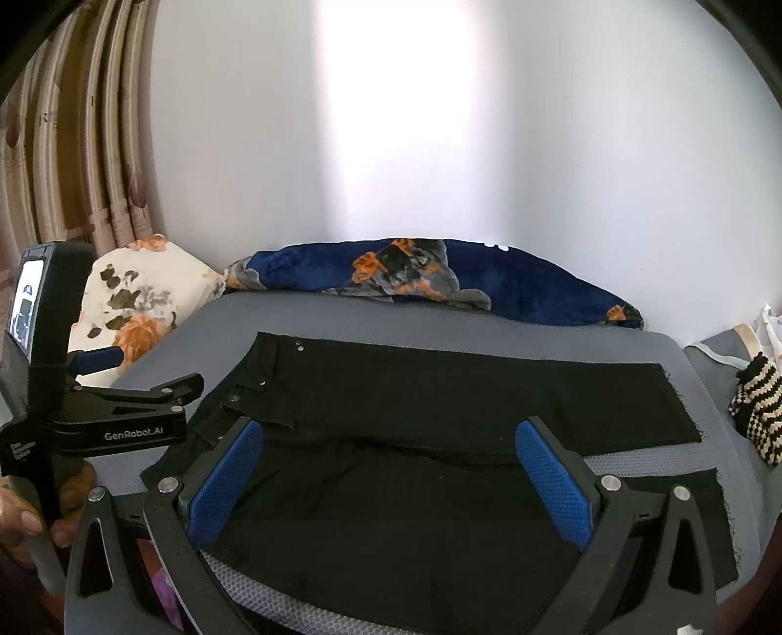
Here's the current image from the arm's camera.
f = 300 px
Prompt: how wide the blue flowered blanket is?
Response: 5.1 inches

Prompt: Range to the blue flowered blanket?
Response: 21.4 inches

